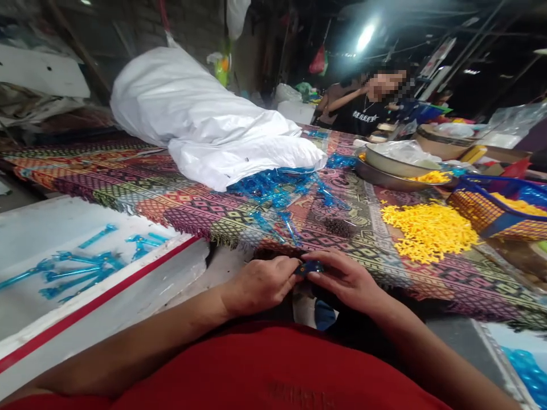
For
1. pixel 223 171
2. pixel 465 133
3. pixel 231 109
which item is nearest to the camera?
pixel 223 171

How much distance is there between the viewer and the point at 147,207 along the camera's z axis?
0.408m

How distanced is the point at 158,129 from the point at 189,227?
0.331 metres

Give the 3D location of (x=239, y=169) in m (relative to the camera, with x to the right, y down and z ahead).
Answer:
(-0.091, -0.125, 0.482)

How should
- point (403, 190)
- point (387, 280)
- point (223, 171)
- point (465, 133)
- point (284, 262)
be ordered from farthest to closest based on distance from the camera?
1. point (465, 133)
2. point (403, 190)
3. point (223, 171)
4. point (387, 280)
5. point (284, 262)

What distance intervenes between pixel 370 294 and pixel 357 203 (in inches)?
15.64

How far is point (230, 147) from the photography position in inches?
19.29

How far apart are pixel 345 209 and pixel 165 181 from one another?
0.524 meters

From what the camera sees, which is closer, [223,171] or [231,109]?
[223,171]

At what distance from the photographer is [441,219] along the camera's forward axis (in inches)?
19.72

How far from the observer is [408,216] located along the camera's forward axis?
0.513 metres

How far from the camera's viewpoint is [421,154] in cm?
58.5

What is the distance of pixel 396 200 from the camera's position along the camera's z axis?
0.619m

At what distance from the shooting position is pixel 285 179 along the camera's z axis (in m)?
0.590

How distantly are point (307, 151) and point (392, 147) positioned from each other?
0.284 meters

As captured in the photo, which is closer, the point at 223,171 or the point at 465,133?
the point at 223,171

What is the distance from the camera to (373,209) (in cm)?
55.2

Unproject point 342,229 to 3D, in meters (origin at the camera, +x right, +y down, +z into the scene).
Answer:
(0.166, 0.079, 0.439)

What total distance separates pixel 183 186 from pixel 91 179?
0.742 ft

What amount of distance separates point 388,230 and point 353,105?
4.541 feet

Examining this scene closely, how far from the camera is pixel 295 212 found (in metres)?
0.477

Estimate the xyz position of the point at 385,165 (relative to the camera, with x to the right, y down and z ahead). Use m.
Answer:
(0.364, -0.168, 0.587)

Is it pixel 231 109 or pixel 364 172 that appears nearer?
pixel 231 109
